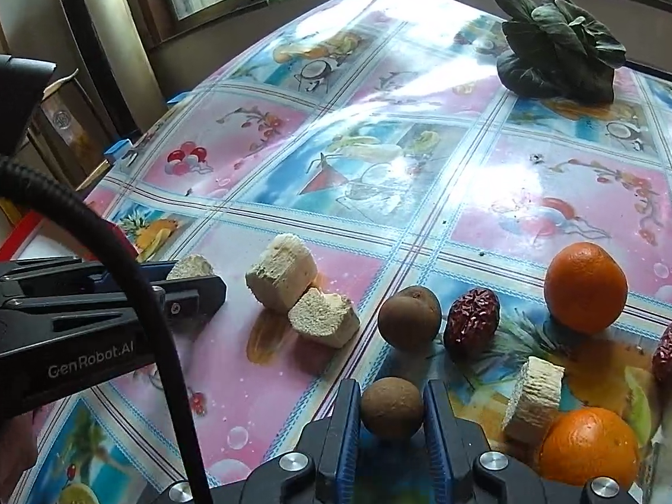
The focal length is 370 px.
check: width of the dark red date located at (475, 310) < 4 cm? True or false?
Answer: True
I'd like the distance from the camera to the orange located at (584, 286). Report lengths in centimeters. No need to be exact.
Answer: 12 cm from the camera.
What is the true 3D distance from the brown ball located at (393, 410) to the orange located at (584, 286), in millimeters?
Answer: Approximately 82 mm.
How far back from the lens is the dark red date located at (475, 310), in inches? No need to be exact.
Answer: It's roughly 5 in from the lens.
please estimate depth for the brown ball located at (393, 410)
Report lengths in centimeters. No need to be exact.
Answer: 11 cm, roughly.
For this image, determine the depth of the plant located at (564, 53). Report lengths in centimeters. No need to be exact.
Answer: The plant located at (564, 53) sits about 25 cm away.
